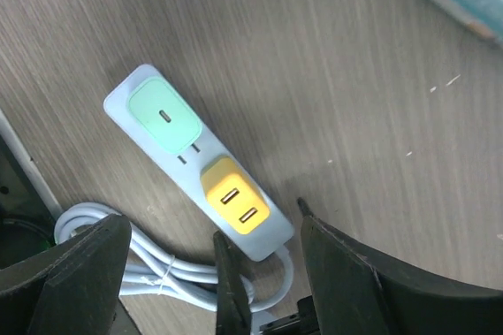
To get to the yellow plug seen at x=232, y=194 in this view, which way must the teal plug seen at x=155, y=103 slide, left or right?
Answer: right
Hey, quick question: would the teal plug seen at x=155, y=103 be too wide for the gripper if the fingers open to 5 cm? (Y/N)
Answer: N
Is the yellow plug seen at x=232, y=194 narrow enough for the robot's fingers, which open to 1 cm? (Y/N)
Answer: N
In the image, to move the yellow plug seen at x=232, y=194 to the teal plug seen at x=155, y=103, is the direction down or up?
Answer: up
